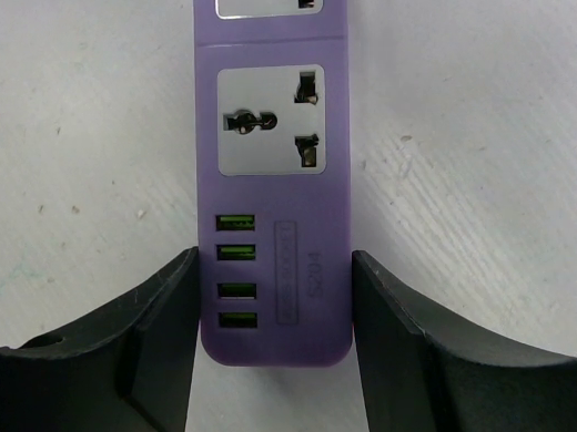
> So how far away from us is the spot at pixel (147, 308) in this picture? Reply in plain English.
The estimated depth of the spot at pixel (147, 308) from the camera is 93 mm.
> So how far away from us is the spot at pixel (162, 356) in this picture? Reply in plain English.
The estimated depth of the spot at pixel (162, 356) from the camera is 97 mm.
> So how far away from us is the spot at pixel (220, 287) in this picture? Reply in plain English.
The estimated depth of the spot at pixel (220, 287) from the camera is 137 mm.
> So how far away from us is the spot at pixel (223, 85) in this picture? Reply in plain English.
The estimated depth of the spot at pixel (223, 85) from the camera is 135 mm.
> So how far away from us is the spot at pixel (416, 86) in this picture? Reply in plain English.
The estimated depth of the spot at pixel (416, 86) from the camera is 158 mm.
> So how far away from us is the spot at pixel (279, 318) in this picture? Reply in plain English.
The estimated depth of the spot at pixel (279, 318) from the camera is 136 mm.
